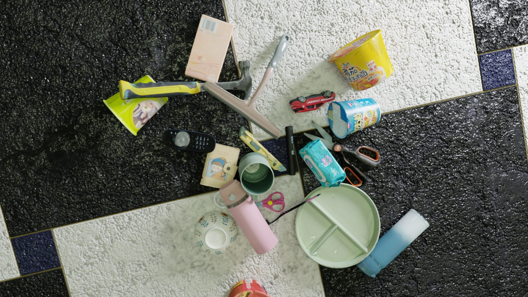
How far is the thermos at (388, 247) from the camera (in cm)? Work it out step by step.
Edges: (362, 272), (421, 215)
Real size across the line of sight ~ 22.3 cm
Apparent size = sqrt((421 - 362)**2 + (272 - 215)**2) = 82 px
Focal length ~ 380 px
Distance from the camera = focal length * real size / apparent size = 380 * 22.3 / 82 = 103.3 cm
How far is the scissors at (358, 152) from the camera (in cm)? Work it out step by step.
Edges: (311, 121), (378, 164)
Real size across the line of sight ~ 21.4 cm
Apparent size = sqrt((378 - 311)**2 + (164 - 121)**2) = 80 px
Distance from the camera = focal length * real size / apparent size = 380 * 21.4 / 80 = 101.6 cm
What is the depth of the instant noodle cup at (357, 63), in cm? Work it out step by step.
Edges: (329, 60), (381, 31)
Real size across the line of sight ~ 15.1 cm
Apparent size = sqrt((381 - 329)**2 + (60 - 31)**2) = 60 px
Distance from the camera = focal length * real size / apparent size = 380 * 15.1 / 60 = 95.6 cm
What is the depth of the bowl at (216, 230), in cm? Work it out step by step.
Edges: (216, 211), (216, 254)
Real size across the line of sight ~ 11.3 cm
Apparent size = 254 - 211 = 43 px
Distance from the camera = focal length * real size / apparent size = 380 * 11.3 / 43 = 99.9 cm
